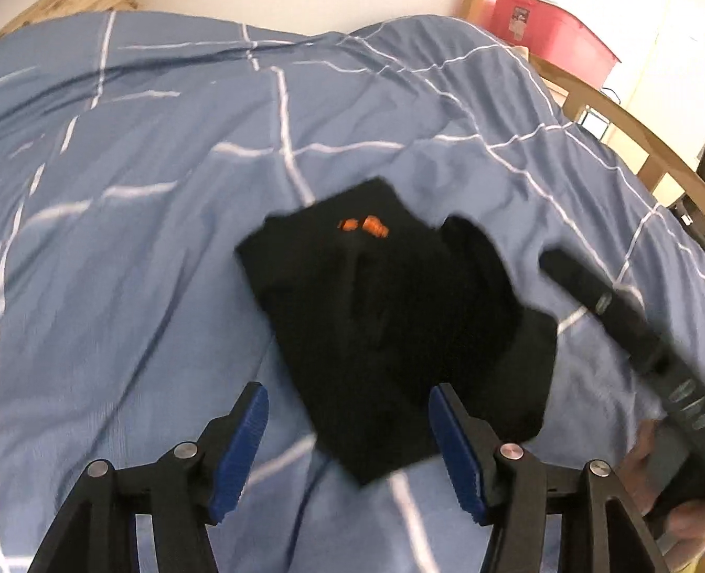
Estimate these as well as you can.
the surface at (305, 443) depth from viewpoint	15.8cm
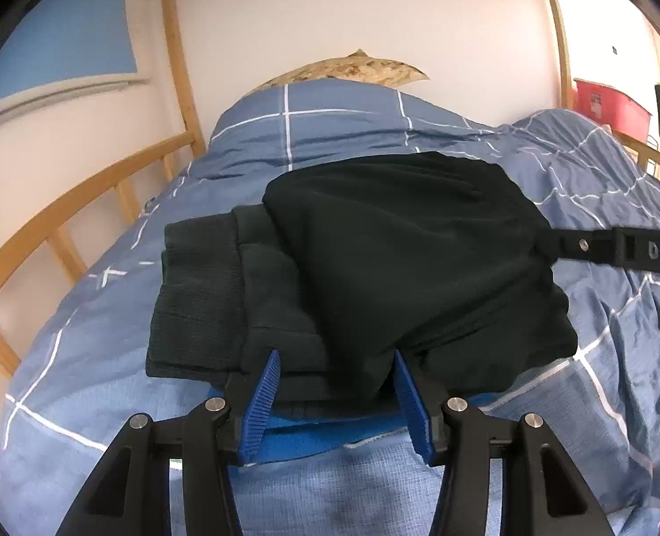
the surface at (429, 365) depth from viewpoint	11.0cm
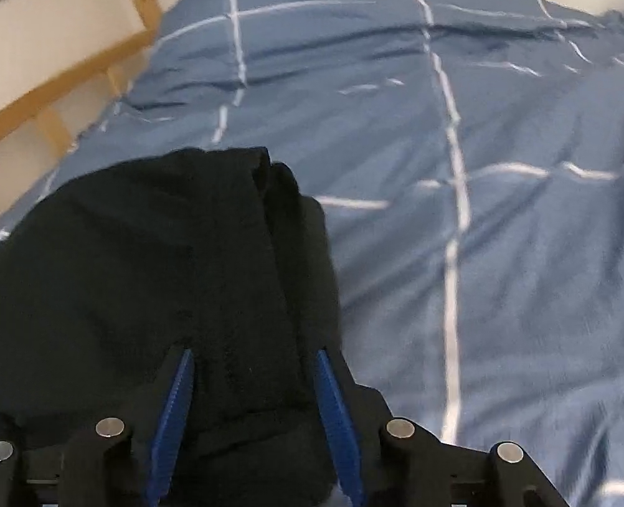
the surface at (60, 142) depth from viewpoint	72.8cm
